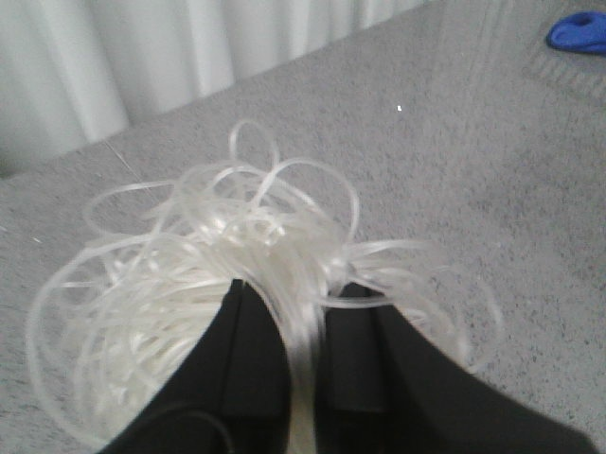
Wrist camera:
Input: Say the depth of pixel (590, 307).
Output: 33.1cm
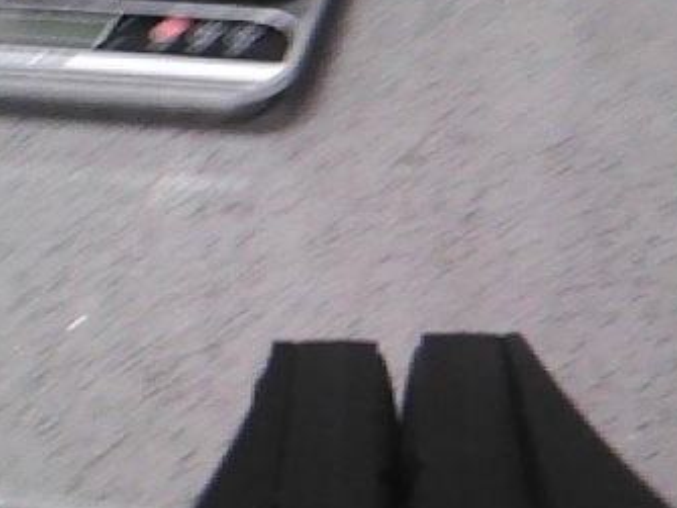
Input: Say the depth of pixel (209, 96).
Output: 34.8cm
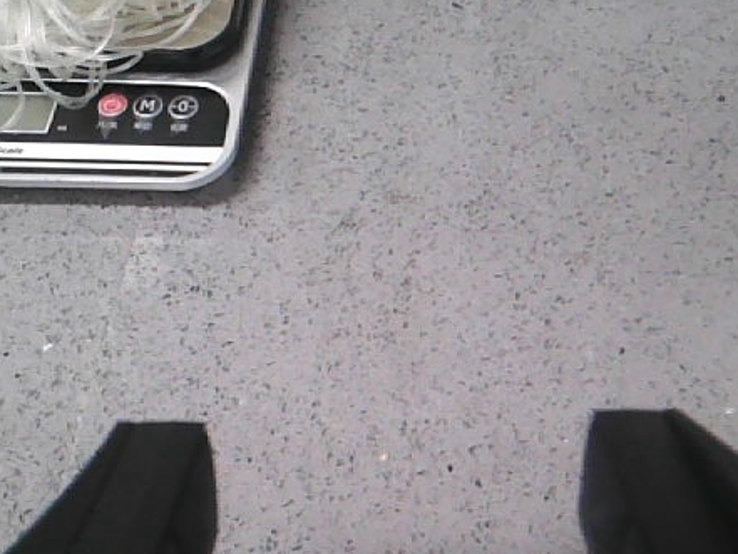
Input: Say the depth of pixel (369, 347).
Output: 29.8cm
